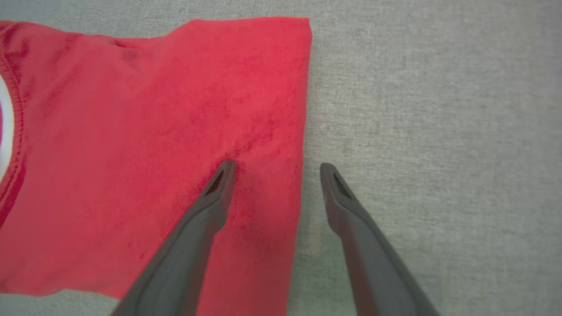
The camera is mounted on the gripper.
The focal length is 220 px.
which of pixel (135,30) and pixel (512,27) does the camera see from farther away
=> In terms of distance to the camera, between pixel (135,30) and pixel (512,27) the larger belongs to pixel (135,30).
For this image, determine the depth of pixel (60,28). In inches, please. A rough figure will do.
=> Judging by eye, pixel (60,28) is 7 inches from the camera.
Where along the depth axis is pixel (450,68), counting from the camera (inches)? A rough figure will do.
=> From where the picture was taken, pixel (450,68) is about 5 inches away.
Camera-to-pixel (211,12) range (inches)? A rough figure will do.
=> The camera depth at pixel (211,12) is 6 inches.
